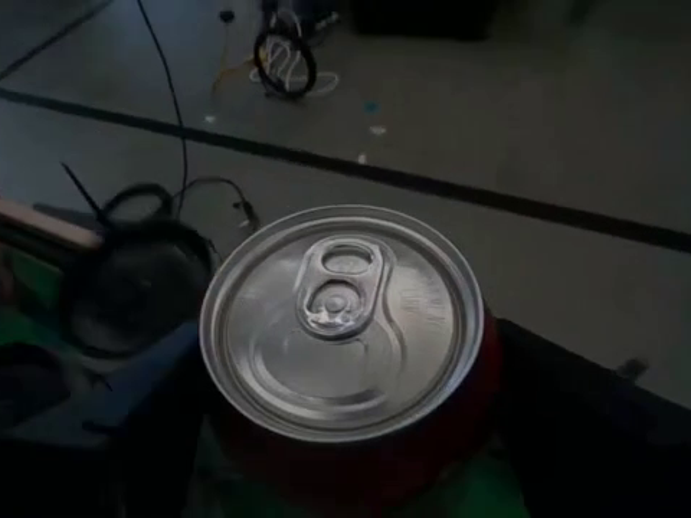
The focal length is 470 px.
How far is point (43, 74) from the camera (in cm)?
257.4
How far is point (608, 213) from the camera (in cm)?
134.6
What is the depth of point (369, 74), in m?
2.026
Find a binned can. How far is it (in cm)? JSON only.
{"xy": [351, 350], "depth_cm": 7.6}
